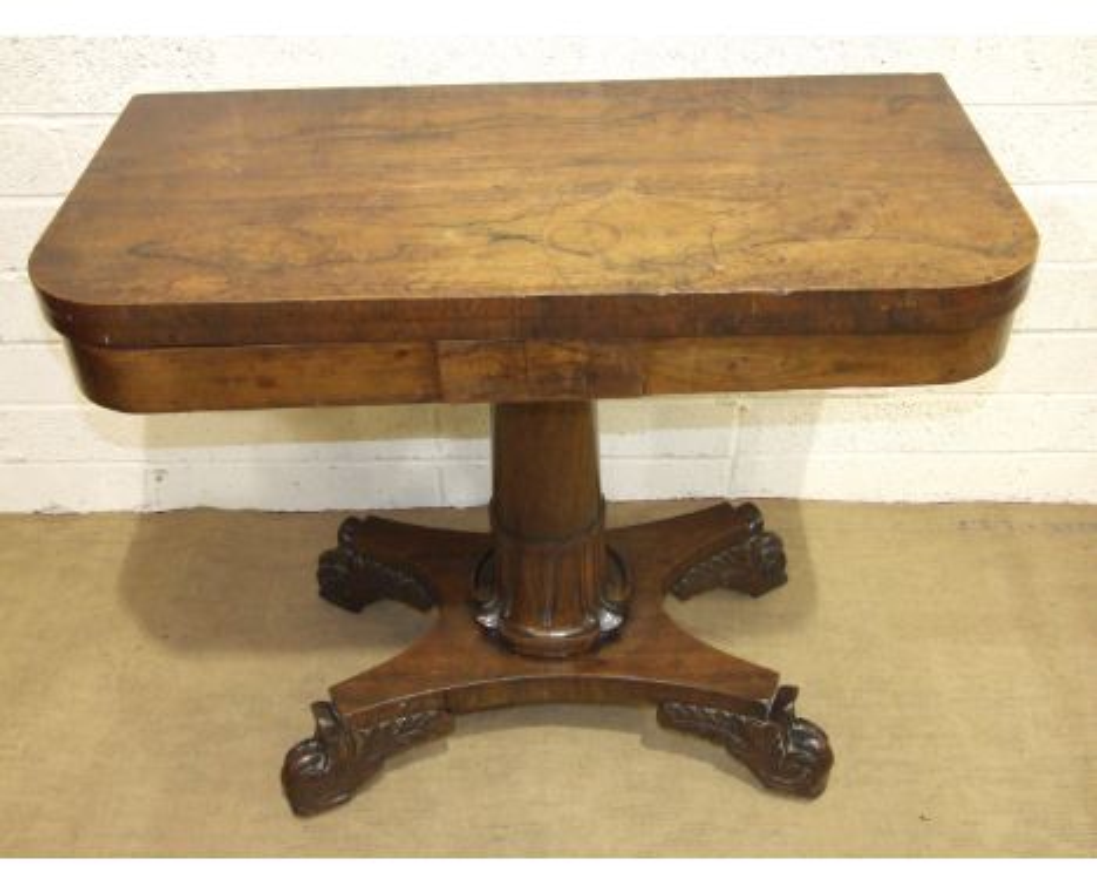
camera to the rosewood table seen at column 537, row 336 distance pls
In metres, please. Around 1.521 metres
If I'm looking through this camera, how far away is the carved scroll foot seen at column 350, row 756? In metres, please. Around 1.910 metres
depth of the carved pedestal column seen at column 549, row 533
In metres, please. Around 1.902 metres
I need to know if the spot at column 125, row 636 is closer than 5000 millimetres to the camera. Yep
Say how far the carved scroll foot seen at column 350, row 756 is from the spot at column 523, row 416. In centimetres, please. Around 41.9 centimetres
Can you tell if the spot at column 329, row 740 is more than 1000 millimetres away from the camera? Yep
